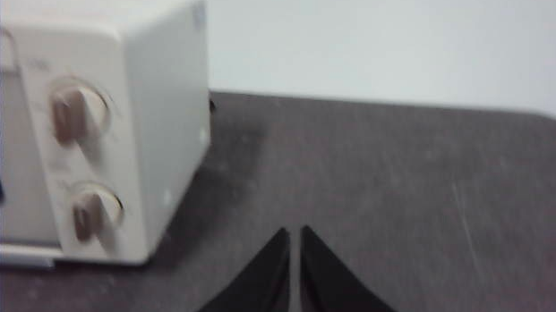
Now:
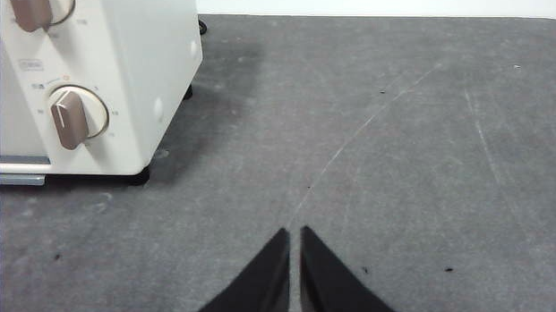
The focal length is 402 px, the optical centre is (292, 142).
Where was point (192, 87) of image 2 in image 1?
[198, 170]
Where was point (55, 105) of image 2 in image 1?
[77, 205]
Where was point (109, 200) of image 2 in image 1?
[111, 284]
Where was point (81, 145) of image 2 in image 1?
[94, 237]
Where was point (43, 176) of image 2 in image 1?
[52, 260]
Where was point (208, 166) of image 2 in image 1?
[207, 252]
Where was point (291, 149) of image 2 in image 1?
hidden
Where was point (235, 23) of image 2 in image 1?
[242, 102]
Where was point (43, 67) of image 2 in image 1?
[70, 171]
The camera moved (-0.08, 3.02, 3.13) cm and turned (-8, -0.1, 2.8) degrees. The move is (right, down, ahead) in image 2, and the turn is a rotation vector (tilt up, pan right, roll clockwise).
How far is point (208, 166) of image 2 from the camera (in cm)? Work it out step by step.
Same point in image 1: (207, 252)
Lens distortion: small
Corrected for the turn = (207, 252) rotated by (8, 0.1, -2.8) degrees = (214, 197)
Parallax in y = 197 - 166 = 31 px
Pixels from centre = 197 - 142 = 55 px
Depth = (focal length × move down - pixels from centre × move ahead) / parallax = (402 × 3.02 - 55 × 3.13) / 31 = (1214.04 - 172.15) / 31 = 1041.89 / 31 = 33.6 cm
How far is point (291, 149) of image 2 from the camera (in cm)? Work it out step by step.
Same point in image 1: hidden, so can't triangulate
Depth ≈ 36.2 cm
